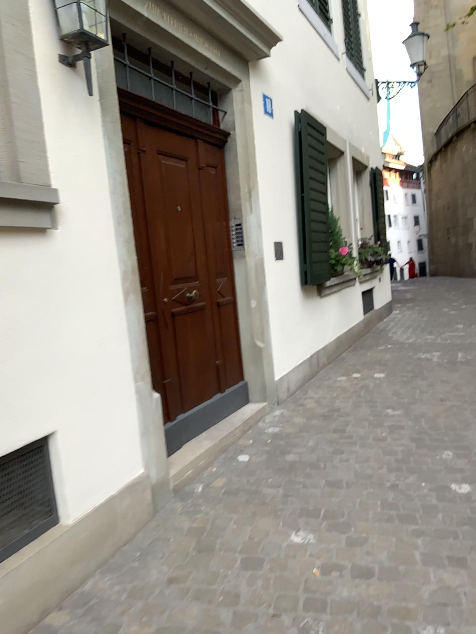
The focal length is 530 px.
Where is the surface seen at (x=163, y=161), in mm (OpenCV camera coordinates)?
(-431, -878, 3133)

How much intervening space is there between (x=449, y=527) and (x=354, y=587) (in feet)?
1.92

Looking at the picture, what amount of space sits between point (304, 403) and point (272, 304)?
79 cm

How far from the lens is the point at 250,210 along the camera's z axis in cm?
390

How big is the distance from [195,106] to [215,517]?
2.54 meters

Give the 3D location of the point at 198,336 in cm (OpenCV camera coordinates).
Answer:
(-25, 17, 343)

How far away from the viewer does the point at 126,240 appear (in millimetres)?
2488

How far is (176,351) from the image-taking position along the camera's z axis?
3164mm

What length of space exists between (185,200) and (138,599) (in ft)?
7.42

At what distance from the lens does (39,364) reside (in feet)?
6.37

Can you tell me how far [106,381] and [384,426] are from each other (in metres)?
1.96

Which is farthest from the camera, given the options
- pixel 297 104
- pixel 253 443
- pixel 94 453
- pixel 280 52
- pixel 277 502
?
pixel 297 104

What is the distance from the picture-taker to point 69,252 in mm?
2129

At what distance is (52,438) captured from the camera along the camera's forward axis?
1.99 metres

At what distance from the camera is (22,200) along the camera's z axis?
1.90 m

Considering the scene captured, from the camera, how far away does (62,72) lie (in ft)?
7.08

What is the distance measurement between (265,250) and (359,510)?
7.04 feet

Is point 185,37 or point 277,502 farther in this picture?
point 185,37

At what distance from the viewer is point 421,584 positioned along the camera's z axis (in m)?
1.89

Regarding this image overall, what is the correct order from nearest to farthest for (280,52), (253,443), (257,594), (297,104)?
(257,594) < (253,443) < (280,52) < (297,104)

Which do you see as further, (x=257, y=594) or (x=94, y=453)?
(x=94, y=453)

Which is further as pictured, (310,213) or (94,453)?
(310,213)

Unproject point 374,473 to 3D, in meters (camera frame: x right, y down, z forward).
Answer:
(0.72, 0.85, 2.78)
